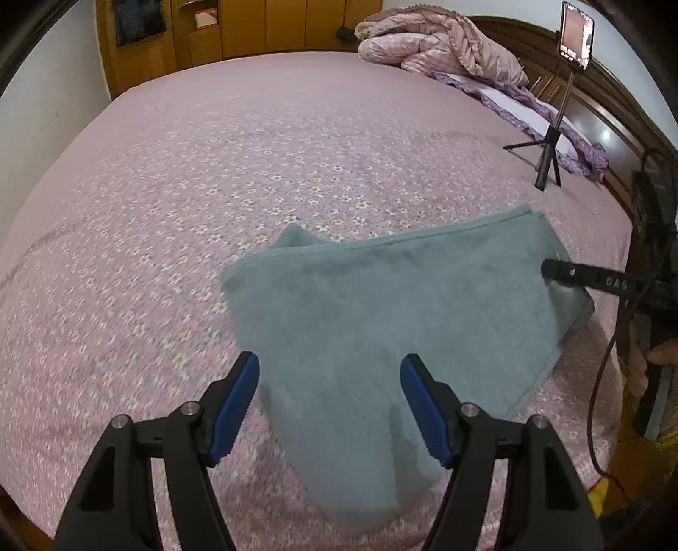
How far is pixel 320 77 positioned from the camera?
50.9 centimetres

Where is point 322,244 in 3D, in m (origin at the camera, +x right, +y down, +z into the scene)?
(-0.006, -0.034, 0.192)

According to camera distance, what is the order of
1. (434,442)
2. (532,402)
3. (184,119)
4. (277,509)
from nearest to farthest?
(434,442), (277,509), (532,402), (184,119)

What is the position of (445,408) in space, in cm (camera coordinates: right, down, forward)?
(4.1, 4.2, 7.9)

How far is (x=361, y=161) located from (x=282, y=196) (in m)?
0.11

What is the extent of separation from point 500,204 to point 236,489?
1.288 feet

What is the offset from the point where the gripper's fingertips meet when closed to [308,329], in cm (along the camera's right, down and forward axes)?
(-1.3, -1.0, 2.8)

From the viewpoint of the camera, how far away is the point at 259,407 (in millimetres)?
139

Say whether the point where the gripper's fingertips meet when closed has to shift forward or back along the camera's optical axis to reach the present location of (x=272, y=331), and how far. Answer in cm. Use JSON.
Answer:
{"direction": "forward", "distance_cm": 2.7}

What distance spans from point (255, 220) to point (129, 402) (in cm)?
18.2

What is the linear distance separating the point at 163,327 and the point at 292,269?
10.6cm

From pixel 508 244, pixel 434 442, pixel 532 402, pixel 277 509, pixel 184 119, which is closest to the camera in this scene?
pixel 434 442

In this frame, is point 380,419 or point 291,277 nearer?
point 380,419

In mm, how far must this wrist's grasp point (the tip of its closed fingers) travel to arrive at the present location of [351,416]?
39

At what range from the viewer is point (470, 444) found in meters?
0.06

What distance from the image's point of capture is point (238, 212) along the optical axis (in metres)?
0.22

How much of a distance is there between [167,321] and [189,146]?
26.7 cm

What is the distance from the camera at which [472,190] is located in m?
0.28

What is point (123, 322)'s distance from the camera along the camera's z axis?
0.510 ft

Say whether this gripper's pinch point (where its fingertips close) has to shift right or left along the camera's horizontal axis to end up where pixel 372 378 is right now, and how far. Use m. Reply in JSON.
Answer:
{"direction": "right", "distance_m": 0.025}

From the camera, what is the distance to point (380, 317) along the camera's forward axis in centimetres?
16.6

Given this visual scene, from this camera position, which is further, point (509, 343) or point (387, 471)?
point (509, 343)

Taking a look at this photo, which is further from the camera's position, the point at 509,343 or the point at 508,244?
the point at 508,244

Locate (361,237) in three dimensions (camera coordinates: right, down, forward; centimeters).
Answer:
(2.6, -4.5, 21.7)

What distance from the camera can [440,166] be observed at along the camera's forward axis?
0.30 metres

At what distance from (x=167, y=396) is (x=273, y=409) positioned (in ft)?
0.25

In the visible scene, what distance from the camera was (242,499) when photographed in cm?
11.1
